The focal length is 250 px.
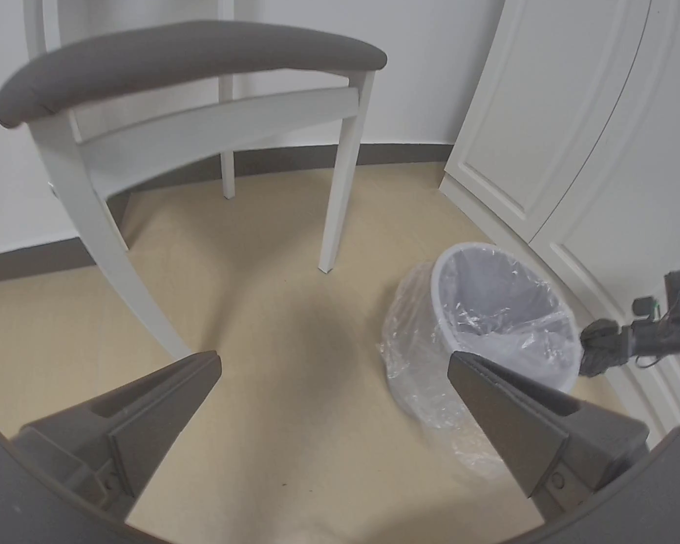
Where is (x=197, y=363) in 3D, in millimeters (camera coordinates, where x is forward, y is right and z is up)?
(85, -52, -36)

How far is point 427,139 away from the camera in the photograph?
3.124 feet

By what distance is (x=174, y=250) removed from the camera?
526 mm

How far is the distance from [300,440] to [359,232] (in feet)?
1.644

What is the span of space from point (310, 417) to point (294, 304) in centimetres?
21.5

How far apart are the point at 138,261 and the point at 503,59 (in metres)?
1.104

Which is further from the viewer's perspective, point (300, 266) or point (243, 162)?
point (243, 162)

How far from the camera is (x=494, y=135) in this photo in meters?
0.616

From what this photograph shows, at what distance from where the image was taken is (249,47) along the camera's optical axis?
117 mm

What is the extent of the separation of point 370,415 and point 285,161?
74.8cm

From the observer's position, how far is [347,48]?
188 millimetres

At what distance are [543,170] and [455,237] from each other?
0.322 meters

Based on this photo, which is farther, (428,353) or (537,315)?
(537,315)

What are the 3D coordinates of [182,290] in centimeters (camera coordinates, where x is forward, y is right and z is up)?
(47.2, -32.3, -4.7)

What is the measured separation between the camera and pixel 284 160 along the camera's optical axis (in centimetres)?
76.9

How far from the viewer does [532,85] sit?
1.475 feet

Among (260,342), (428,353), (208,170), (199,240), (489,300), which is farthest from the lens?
(208,170)

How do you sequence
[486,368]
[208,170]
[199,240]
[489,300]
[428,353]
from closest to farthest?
[486,368], [428,353], [489,300], [199,240], [208,170]

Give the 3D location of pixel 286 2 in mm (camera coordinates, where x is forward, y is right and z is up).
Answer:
(396, -131, 656)

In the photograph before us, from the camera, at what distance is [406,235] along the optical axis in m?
0.702

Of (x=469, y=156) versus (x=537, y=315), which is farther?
(x=469, y=156)

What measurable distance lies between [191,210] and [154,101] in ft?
1.037

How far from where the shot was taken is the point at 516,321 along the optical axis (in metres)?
0.365
